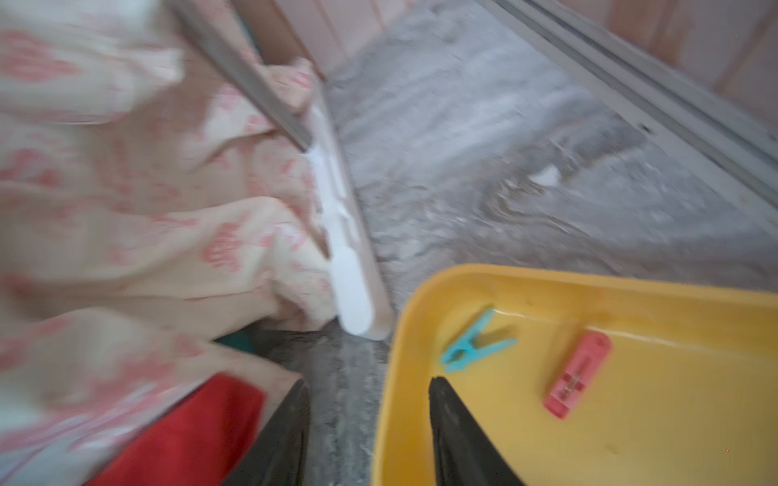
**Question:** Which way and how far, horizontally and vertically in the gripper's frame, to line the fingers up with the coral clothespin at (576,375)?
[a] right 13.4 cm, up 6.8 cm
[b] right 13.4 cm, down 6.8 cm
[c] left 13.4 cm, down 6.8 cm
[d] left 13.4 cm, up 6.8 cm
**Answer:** b

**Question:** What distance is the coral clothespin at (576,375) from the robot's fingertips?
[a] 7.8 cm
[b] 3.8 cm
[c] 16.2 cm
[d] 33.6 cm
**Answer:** c

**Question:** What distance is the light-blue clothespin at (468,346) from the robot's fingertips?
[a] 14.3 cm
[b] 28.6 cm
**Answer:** a

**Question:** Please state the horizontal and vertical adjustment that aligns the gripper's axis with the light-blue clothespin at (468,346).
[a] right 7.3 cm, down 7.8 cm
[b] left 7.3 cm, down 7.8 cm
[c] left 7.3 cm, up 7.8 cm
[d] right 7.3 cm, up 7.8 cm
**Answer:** a

